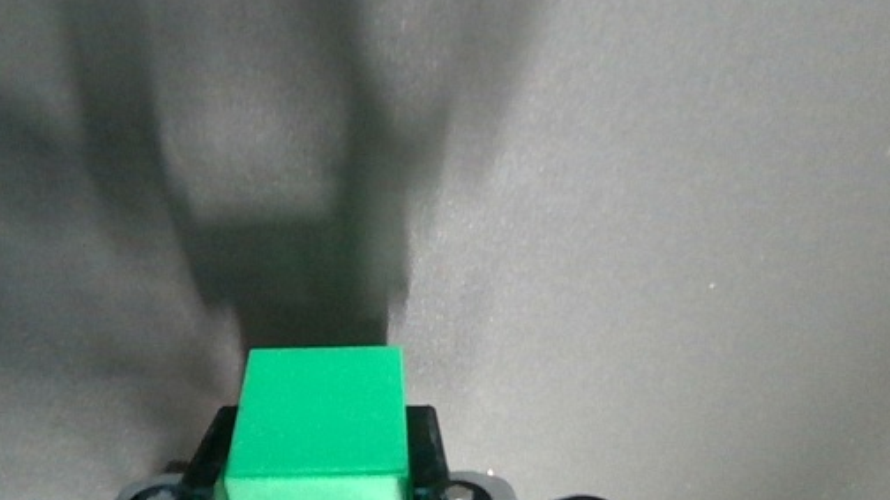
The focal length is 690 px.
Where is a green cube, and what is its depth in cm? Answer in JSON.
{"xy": [322, 467], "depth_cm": 12.6}
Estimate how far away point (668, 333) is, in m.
0.18
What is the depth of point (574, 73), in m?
0.14
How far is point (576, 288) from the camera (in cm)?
17.1
